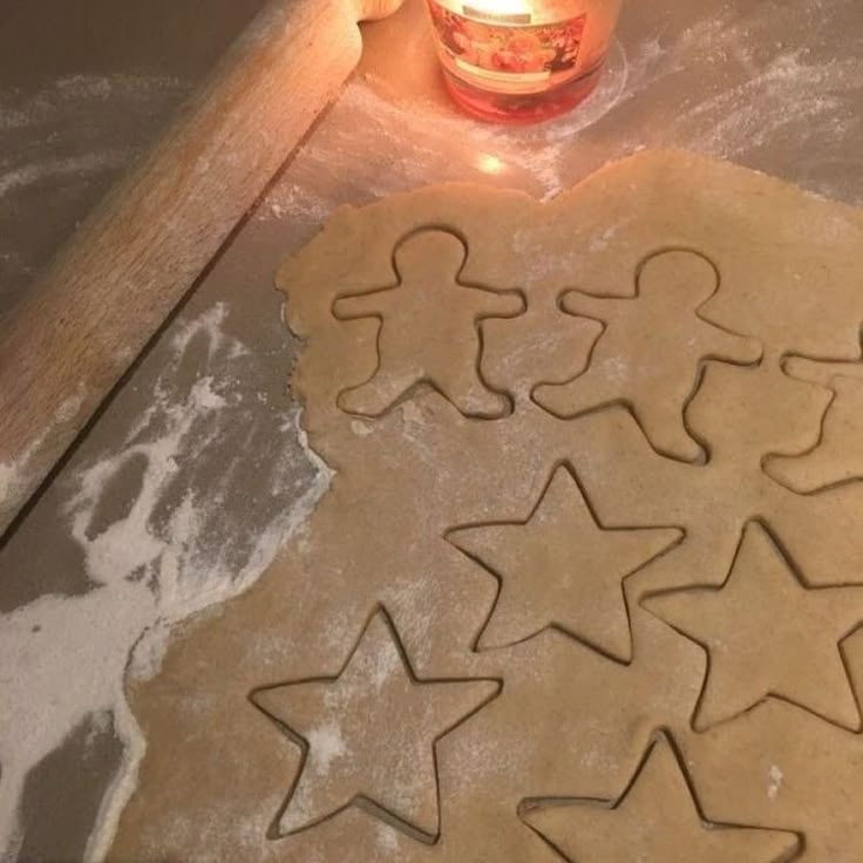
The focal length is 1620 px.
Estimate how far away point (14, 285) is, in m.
0.58
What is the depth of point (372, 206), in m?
0.56
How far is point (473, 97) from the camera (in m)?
0.59
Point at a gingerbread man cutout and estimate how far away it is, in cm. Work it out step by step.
Position in the image: (651, 351)
Endpoints: (573, 416), (709, 262)
Size in pixels = sqrt((709 - 573)^2 + (416 - 262)^2) = 205 px
Real size: about 6.7 cm
Distance = focal length * real size / size in pixels = 1620 * 6.7 / 205 = 52.9 cm
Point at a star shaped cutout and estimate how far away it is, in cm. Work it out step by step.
Position in the image: (369, 735)
Endpoints: (271, 829), (498, 681)
Size in pixels = sqrt((498 - 271)^2 + (829 - 681)^2) = 271 px
Real size: about 7.9 cm
Distance = focal length * real size / size in pixels = 1620 * 7.9 / 271 = 47.2 cm
